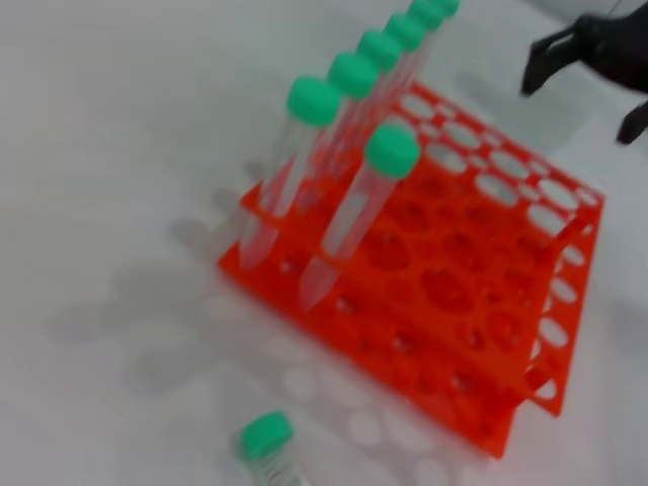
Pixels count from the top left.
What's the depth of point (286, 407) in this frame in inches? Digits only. 10.8
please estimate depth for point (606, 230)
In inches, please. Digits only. 19.6
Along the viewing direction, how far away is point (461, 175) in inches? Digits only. 15.2
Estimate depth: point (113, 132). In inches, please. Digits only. 13.8
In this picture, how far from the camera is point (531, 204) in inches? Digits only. 14.8
